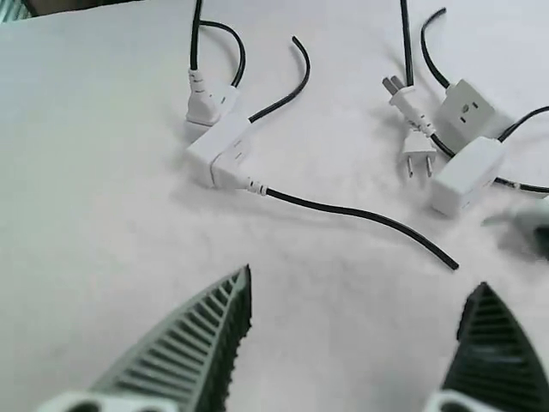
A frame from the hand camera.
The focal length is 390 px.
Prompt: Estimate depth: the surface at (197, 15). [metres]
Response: The depth is 0.25 m.

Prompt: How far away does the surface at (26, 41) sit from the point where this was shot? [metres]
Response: 0.39 m or so.

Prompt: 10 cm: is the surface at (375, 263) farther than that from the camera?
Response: Yes

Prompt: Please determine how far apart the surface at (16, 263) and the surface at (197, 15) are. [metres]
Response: roughly 0.20 m

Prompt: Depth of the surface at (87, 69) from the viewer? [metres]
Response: 0.36 m, roughly.

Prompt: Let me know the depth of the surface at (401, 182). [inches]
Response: Depth: 10 in.

